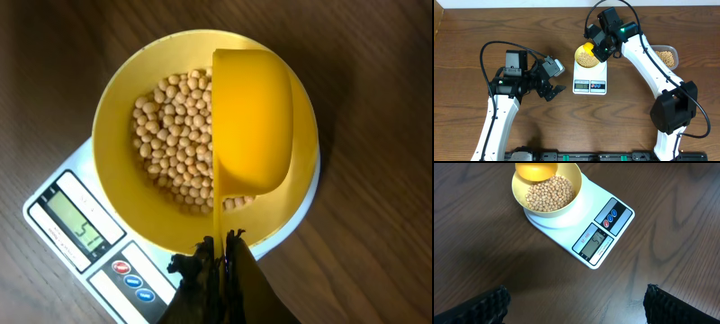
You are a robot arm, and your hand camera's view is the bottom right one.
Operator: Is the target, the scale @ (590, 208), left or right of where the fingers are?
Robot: right
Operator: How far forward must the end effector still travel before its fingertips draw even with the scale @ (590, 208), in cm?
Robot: around 22.3 cm
